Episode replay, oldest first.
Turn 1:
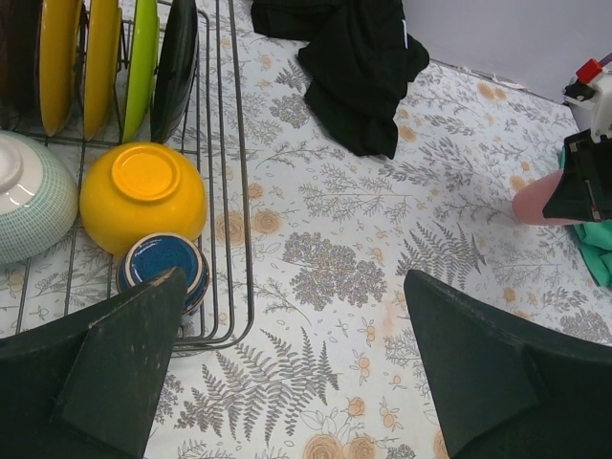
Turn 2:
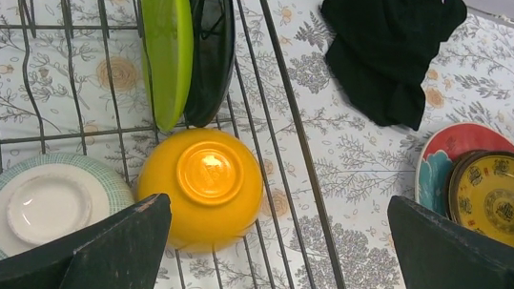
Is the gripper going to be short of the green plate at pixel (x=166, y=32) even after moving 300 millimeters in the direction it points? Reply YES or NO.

NO

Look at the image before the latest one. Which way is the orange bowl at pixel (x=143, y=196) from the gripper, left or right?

The orange bowl at pixel (x=143, y=196) is positioned to the gripper's left.

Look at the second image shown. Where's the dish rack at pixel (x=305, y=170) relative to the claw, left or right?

Measured against the claw, the dish rack at pixel (x=305, y=170) lies right.

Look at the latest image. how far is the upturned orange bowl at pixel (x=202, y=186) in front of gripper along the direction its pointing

Only counting the approach direction, the upturned orange bowl at pixel (x=202, y=186) is forward of the fingertip plane by 82 millimeters.

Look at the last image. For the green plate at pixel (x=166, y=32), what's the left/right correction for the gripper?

Laterally, the green plate at pixel (x=166, y=32) lies away from the gripper tips by 87 millimeters left.

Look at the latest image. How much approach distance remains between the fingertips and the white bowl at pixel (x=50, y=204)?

Along where the gripper points, the separation between its tips and the white bowl at pixel (x=50, y=204) is 50 millimeters.

